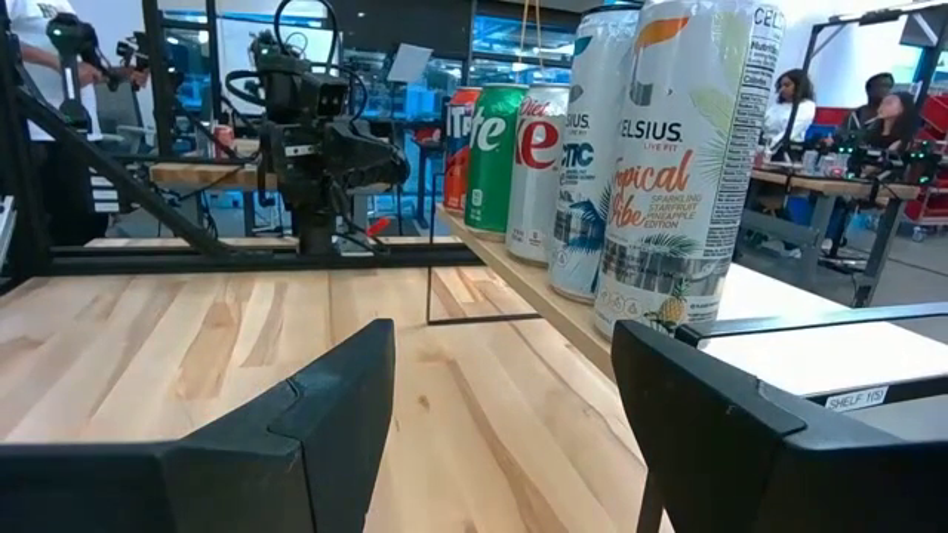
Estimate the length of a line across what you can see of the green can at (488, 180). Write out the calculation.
Physical size: about 12.8 cm
Opposite edges: (480, 238), (502, 83)
Apparent size = sqrt((502 - 480)^2 + (238 - 83)^2) = 157 px
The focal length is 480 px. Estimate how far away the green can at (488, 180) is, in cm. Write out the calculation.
Depth = focal length * physical size / apparent size = 480 * 12.8 / 157 = 39.1 cm
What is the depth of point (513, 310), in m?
0.595
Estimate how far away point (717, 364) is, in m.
0.082
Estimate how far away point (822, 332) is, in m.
0.255
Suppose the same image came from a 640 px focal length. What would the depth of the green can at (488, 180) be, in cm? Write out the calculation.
Depth = focal length * physical size / apparent size = 640 * 12.8 / 157 = 52.2 cm
